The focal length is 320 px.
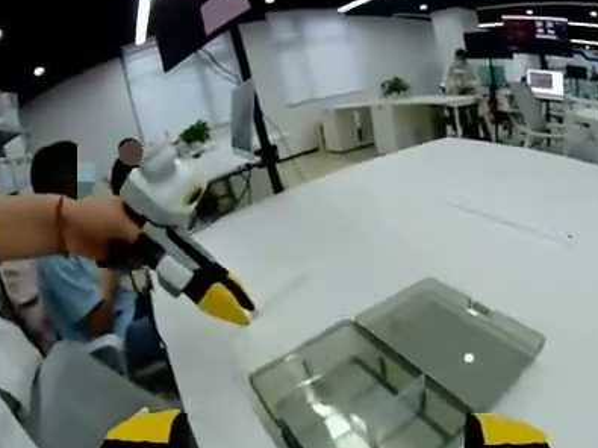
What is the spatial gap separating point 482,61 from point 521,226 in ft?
12.820

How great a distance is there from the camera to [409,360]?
0.236 metres

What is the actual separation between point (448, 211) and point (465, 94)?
3.971 m

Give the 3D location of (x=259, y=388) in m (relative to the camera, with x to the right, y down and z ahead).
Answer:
(-0.038, 0.147, 0.261)

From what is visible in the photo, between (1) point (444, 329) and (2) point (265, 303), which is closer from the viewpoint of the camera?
(1) point (444, 329)

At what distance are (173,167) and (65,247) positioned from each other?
14.5 cm

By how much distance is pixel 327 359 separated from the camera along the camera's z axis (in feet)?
0.974

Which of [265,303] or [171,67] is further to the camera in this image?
[171,67]

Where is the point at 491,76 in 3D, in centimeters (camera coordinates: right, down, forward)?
(205.1, -174.9, 283.5)

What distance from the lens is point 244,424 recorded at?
0.856 ft

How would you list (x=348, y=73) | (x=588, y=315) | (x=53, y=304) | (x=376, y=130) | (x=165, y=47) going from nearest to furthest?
(x=588, y=315)
(x=53, y=304)
(x=165, y=47)
(x=376, y=130)
(x=348, y=73)

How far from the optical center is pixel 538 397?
0.192 meters

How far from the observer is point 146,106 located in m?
4.465

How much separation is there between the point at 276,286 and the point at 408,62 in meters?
6.597

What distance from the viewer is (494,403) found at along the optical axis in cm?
18.1

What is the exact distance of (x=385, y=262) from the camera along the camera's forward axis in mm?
463

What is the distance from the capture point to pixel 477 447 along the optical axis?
94 mm
